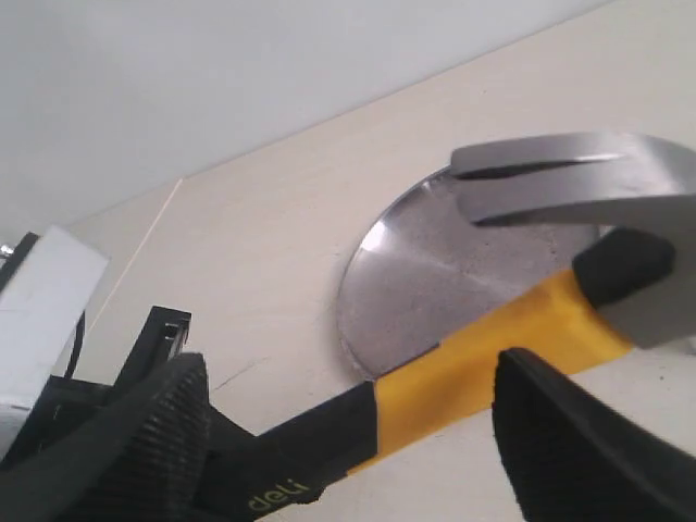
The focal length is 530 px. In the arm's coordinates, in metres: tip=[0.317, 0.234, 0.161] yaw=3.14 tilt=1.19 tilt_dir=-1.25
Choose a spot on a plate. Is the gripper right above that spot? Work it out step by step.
Plate: at (435, 271)
Where the gripper would land: below the image
Error right in the image ~ -0.064 m
Error up in the image ~ 0.186 m
Image right, in the arm's axes = (cos(yaw), sin(yaw)) = (cos(3.14), sin(3.14)) = (-1.000, 0.002)
Image up, in the arm's axes = (-sin(yaw), cos(yaw)) = (-0.002, -1.000)
Move = error right * image right + error up * image up = -0.064 * (-1.000, 0.002) + 0.186 * (-0.002, -1.000) = (0.064, -0.186) m
Target = tip + move = (0.317, 0.234) + (0.064, -0.186) = (0.381, 0.048) m
Distance to move = sqrt(0.064**2 + (-0.186)**2) = 0.197 m
Lined up (within 0.02 m)? 0.197 >= 0.02, so no
